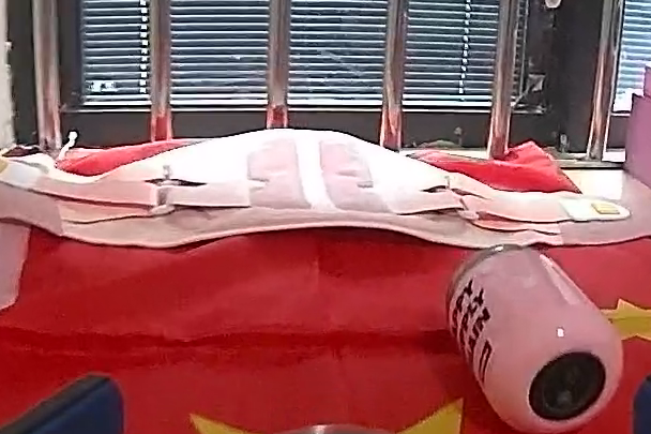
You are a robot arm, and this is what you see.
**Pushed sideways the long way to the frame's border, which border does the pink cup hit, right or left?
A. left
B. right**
A

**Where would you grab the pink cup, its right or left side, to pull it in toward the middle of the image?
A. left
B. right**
A

